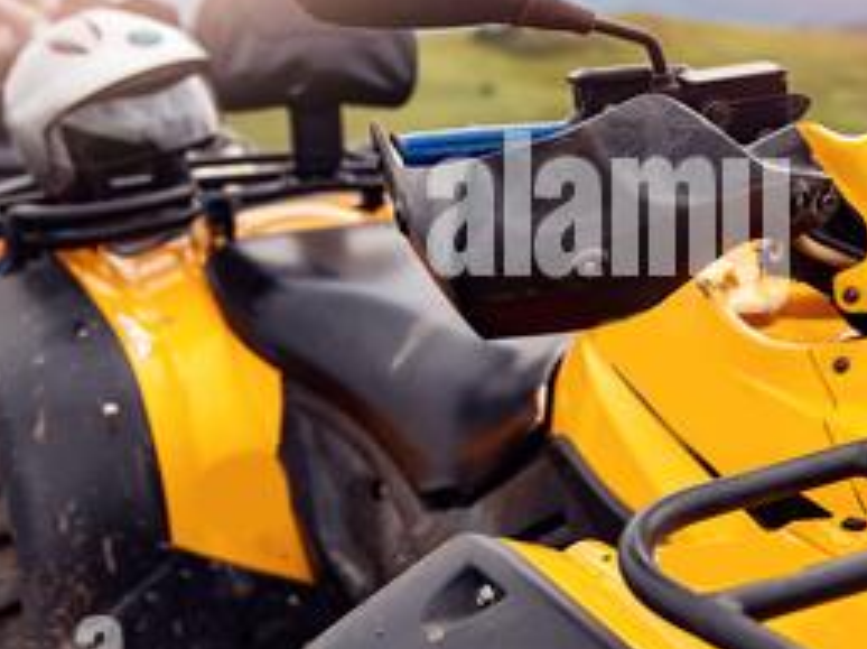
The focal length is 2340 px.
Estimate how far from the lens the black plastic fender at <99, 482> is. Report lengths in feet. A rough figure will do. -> Roughly 10 feet from the viewpoint.
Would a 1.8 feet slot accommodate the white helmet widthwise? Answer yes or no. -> Yes.
